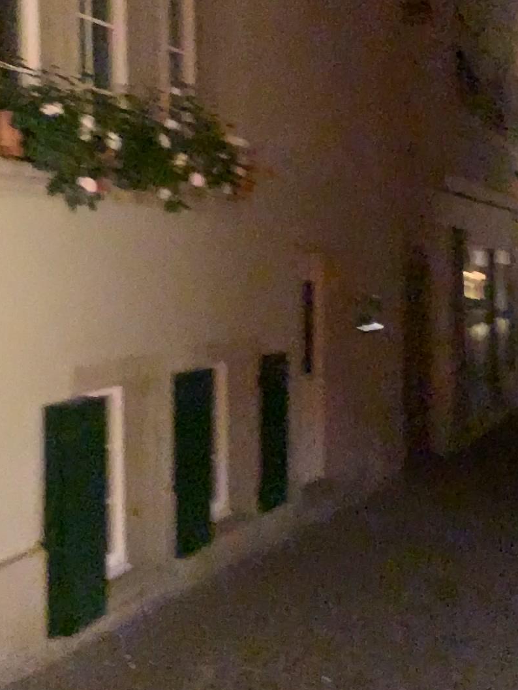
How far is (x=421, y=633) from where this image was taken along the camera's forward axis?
5094mm

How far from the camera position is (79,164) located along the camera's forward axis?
437cm

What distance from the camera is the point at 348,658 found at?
4786 mm

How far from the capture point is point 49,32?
15.6ft

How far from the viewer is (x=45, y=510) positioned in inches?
179
